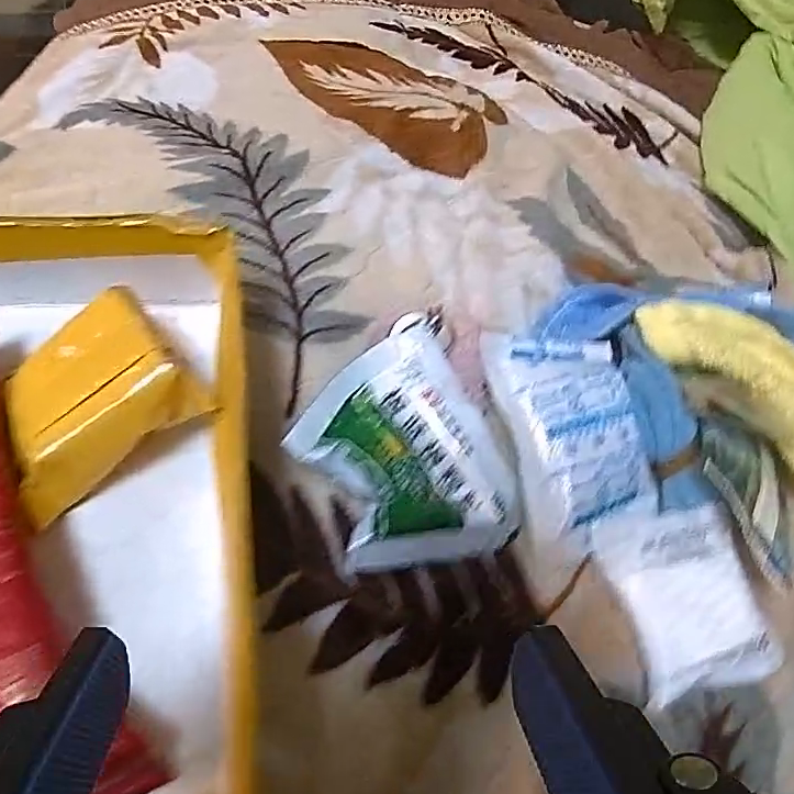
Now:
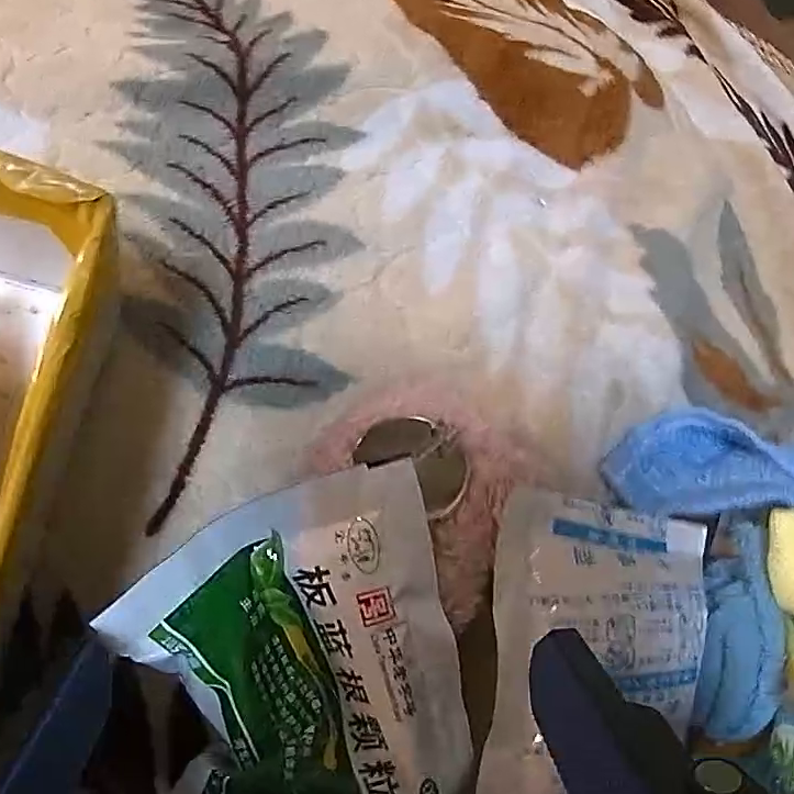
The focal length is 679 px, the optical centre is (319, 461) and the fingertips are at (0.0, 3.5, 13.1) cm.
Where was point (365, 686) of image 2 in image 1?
[441, 448]
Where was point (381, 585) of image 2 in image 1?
[431, 385]
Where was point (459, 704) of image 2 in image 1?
[496, 452]
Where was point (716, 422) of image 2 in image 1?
[596, 291]
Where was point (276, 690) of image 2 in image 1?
[391, 468]
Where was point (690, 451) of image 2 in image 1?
[586, 312]
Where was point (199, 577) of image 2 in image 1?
[331, 412]
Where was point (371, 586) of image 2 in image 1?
[426, 386]
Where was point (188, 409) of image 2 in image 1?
[286, 352]
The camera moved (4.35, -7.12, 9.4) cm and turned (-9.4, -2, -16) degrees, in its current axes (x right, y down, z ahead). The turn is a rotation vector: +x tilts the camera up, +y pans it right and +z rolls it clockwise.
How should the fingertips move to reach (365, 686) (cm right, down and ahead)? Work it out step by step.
Match in image 1: (441, 448)
Lens distortion: small
Corrected for the turn = (441, 448) rotated by (9.4, 2, 16) degrees = (482, 375)
Parallax in y = 375 − 686 = -311 px
Pixels from centre = 375 − 461 = -86 px
Depth = (focal length × move down − pixels from centre × move ahead) / parallax = (679 × (-7.12) − (-86) × 9.4) / (-311) = (-4834.48 − (-808.4)) / (-311) = -4026.08 / (-311) = 12.9 cm
Right of the camera ≈ 0.9 cm
Down from the camera ≈ 4.5 cm
Offset = (right, down, depth) − fingertips = (0.9, 4.5, 12.9) − (0.0, 3.5, 13.1) = (0.9, 1.0, -0.2) cm
If I closed now, would that point be between the fingertips? yes
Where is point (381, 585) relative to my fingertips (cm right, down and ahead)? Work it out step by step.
Match in image 1: (431, 385)
Lens distortion: small
Corrected for the turn = (431, 385) rotated by (9.4, 2, 16) degrees = (492, 309)
Parallax in y = 309 − 585 = -276 px
Pixels from centre = 309 − 461 = -152 px
Depth = (focal length × move down − pixels from centre × move ahead) / parallax = (679 × (-7.12) − (-152) × 9.4) / (-276) = (-4834.48 − (-1428.8)) / (-276) = -3405.68 / (-276) = 12.3 cm
Right of the camera = (x − centre x) × depth / focal length = (381 − 319) × 12.3 / 679 = 1.1 cm
Down from the camera = (y − centre y) × depth / focal length = (585 − 461) × 12.3 / 679 = 2.2 cm
Offset = (right, down, depth) − fingertips = (1.1, 2.2, 12.3) − (0.0, 3.5, 13.1) = (1.1, -1.3, -0.8) cm
If I closed now, would that point be between the fingertips? maybe
